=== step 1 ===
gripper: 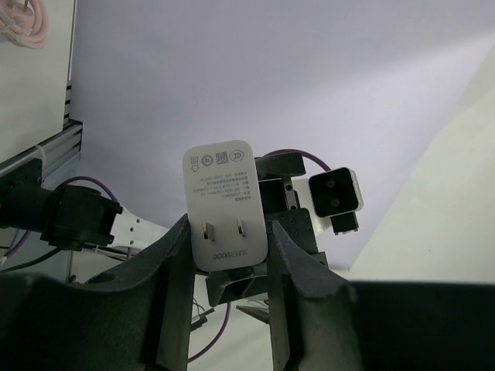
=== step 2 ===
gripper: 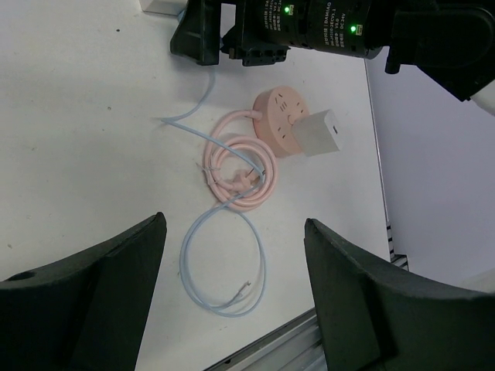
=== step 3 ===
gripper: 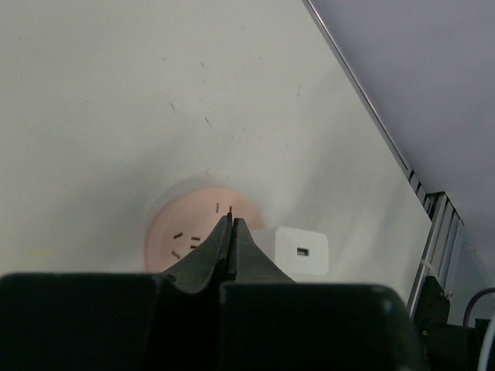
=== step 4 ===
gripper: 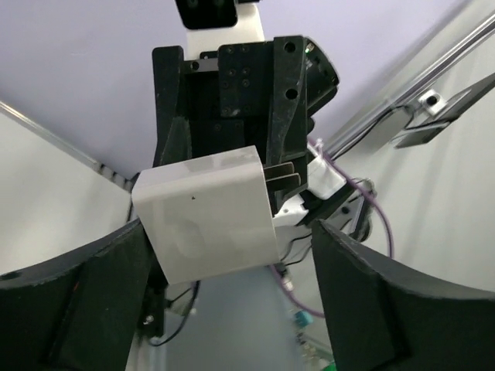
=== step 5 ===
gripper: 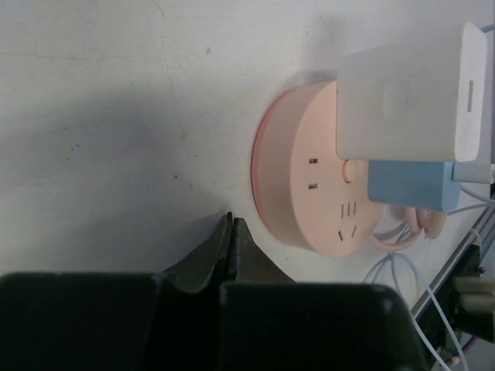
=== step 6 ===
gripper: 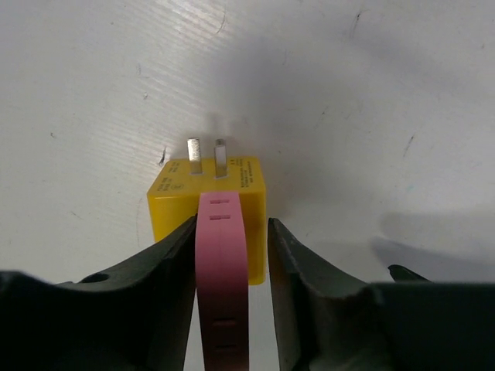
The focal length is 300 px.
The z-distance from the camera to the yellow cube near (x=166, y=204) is 146 millimeters.
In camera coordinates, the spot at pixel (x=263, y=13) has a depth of 168 millimeters.
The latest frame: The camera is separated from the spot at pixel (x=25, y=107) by 182 millimeters.
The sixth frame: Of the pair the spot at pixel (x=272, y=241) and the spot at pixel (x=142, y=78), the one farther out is the spot at pixel (x=142, y=78).
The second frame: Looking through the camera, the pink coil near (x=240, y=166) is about 396 millimeters away.
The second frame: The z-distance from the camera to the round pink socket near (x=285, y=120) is 427 millimeters.
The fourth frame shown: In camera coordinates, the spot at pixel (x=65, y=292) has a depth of 75 millimeters.
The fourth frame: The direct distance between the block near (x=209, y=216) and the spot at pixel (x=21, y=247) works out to 374 millimeters.
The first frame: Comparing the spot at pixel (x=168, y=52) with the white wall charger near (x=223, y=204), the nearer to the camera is the white wall charger near (x=223, y=204).
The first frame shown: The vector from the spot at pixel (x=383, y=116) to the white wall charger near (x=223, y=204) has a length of 727 millimeters.
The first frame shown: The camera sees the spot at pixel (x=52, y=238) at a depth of 404 millimeters.
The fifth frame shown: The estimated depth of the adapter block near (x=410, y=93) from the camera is 128 millimeters.
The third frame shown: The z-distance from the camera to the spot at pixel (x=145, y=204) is 235 millimeters.
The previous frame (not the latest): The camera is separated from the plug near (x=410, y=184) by 168 millimeters.
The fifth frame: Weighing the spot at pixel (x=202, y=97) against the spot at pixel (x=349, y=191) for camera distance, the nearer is the spot at pixel (x=202, y=97).
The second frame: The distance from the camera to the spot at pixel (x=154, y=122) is 318 millimeters.
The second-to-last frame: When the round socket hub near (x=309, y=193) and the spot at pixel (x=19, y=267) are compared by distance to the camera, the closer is the spot at pixel (x=19, y=267).
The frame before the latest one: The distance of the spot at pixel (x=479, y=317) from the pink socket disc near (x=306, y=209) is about 345 millimeters.
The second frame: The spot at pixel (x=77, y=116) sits 266 millimeters from the camera.
